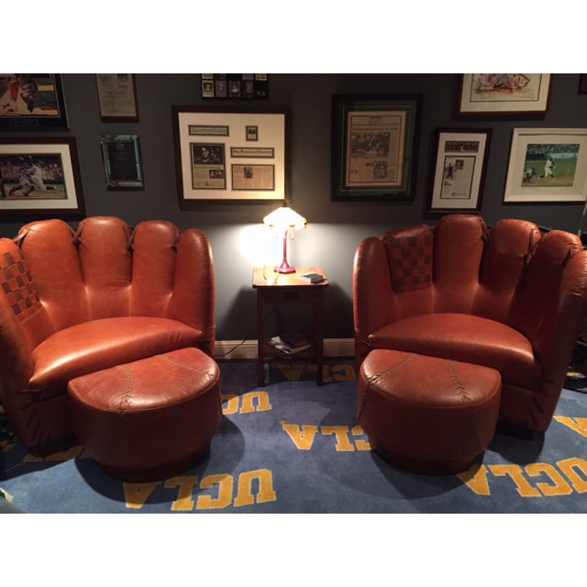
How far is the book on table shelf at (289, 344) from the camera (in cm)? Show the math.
Edge pixels: (268, 344), (310, 343)
True span ≈ 29.5 cm
Apparent span = √((310 - 268)² + (344 - 343)²) = 42 px
Focal length ≈ 420 px
Depth = focal length · true span / apparent span = 420 · 29.5 / 42 = 295.0 cm
